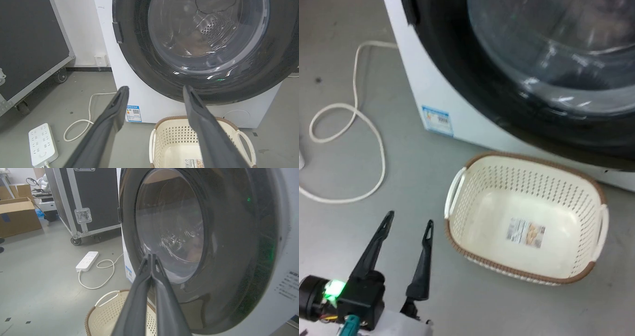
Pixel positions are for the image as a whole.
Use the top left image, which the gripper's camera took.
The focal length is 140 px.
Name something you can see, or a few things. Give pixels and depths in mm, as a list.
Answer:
- door (217,40): 431 mm

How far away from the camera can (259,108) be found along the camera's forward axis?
1.679 ft

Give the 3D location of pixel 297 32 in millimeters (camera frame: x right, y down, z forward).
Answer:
(367, -127, 296)

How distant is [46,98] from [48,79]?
0.809 feet

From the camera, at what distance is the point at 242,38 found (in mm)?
392

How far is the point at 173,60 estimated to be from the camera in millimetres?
484

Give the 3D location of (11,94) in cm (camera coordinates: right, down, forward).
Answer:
(-72.5, 5.4, 72.7)

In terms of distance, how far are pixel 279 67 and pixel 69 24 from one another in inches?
50.03

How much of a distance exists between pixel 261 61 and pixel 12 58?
110.6cm

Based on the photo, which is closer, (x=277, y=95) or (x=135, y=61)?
(x=135, y=61)

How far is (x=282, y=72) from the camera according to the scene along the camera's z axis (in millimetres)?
349

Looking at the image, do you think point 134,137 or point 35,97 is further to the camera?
point 35,97

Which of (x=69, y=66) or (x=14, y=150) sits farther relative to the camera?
(x=69, y=66)

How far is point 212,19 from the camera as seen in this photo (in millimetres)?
400

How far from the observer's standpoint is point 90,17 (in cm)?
99.6

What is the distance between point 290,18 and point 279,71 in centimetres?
13.9

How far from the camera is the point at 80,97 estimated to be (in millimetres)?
966

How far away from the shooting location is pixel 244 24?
37.7cm
